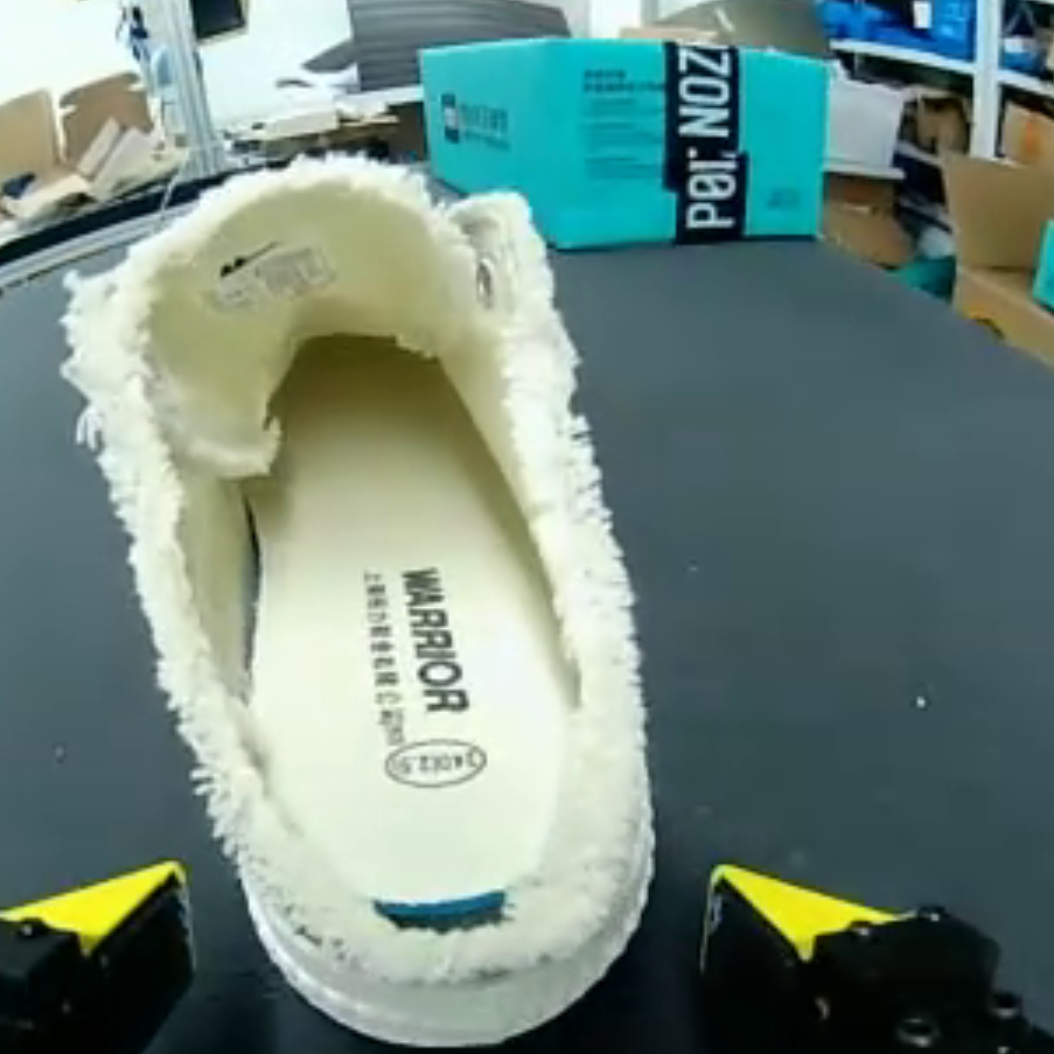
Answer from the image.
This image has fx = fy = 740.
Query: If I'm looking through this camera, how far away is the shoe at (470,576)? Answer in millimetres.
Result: 159
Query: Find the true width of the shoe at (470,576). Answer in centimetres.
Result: 7.7
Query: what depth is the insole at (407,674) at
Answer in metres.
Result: 0.143
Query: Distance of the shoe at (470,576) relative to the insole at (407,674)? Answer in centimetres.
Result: 2.8
